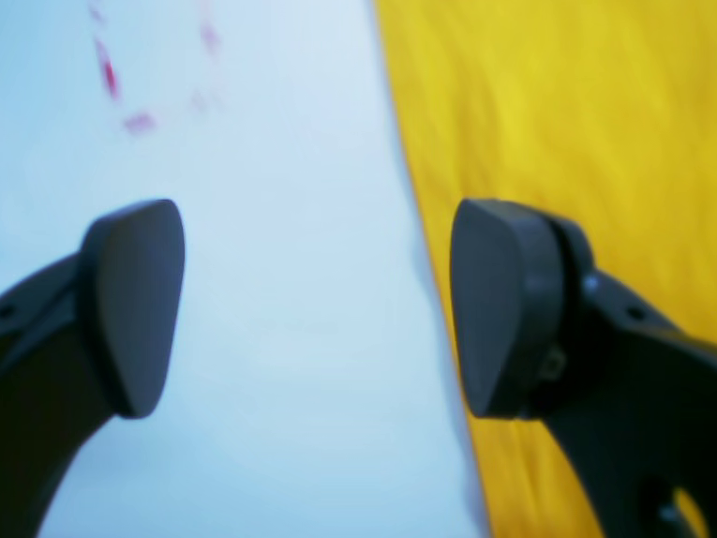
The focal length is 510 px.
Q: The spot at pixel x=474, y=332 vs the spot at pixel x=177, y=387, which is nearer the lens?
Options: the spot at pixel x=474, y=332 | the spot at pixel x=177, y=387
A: the spot at pixel x=474, y=332
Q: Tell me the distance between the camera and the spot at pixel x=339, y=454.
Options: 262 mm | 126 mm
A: 262 mm
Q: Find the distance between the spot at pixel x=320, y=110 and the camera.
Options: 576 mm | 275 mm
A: 275 mm
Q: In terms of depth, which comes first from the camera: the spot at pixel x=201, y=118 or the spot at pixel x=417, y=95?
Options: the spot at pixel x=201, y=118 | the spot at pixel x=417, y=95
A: the spot at pixel x=417, y=95
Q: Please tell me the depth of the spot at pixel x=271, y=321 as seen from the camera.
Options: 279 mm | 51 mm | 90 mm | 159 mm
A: 279 mm
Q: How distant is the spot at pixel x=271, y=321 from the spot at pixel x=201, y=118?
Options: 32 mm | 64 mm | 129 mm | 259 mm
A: 129 mm
